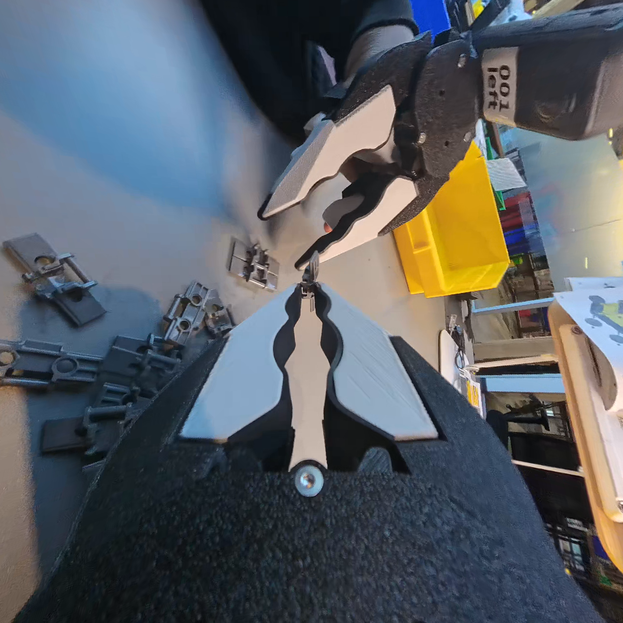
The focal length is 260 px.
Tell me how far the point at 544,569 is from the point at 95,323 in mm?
154

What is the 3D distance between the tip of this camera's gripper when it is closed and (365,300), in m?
0.15

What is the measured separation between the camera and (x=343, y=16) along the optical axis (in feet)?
0.69

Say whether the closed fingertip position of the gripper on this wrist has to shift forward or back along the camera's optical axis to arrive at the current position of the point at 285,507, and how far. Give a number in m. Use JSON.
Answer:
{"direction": "back", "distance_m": 0.105}

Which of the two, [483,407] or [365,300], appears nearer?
[365,300]

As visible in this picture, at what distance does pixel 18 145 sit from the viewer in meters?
0.10

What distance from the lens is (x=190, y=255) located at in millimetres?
150

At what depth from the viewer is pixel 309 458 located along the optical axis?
18.7 cm

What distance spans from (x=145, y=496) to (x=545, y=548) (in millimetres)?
75

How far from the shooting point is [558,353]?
0.35m

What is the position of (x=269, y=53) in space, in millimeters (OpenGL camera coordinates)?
(-33, 203, -205)

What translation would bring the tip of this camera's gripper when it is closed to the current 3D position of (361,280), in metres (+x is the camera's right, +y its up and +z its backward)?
(0.055, 0.019, -0.135)

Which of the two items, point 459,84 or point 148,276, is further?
point 459,84

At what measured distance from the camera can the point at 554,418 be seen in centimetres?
313.5

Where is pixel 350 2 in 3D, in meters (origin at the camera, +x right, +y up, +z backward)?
(0.030, 0.239, -0.202)

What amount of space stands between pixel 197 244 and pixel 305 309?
94 mm

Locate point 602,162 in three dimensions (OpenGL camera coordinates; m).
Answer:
(4.153, 2.131, -3.727)

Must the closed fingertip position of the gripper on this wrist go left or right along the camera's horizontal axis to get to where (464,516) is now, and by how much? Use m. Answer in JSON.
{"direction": "right", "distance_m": 0.027}

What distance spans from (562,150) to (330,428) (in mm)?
6149

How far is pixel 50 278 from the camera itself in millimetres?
103

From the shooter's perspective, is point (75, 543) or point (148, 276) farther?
point (148, 276)

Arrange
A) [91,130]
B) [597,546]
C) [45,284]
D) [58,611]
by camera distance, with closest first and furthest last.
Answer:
1. [58,611]
2. [45,284]
3. [91,130]
4. [597,546]

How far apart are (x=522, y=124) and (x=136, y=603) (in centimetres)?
23.7

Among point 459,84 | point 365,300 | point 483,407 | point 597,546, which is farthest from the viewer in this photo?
point 597,546

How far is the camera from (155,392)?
0.12 m

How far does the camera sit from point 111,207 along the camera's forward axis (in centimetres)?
12.5

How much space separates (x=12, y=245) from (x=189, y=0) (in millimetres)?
209
